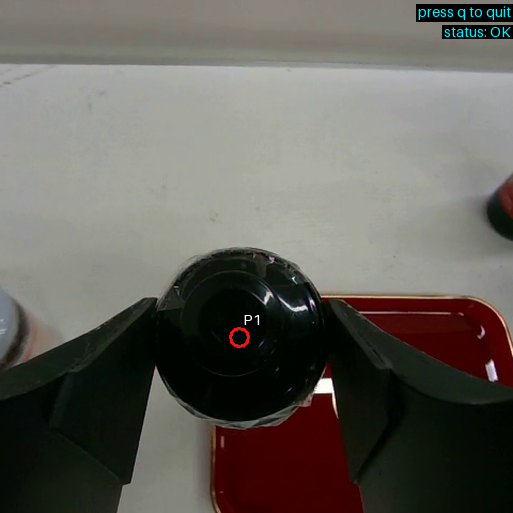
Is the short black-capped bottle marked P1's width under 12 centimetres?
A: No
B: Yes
B: Yes
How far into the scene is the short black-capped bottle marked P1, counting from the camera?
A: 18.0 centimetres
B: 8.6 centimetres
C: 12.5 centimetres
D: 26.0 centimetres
C: 12.5 centimetres
